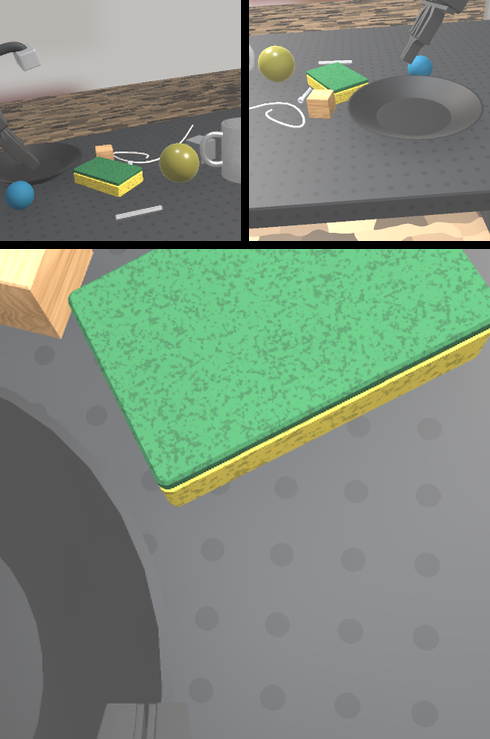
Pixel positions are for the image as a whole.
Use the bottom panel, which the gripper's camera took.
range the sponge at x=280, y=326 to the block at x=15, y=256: 0.078m
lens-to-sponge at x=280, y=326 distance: 0.201m
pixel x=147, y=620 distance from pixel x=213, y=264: 0.100m
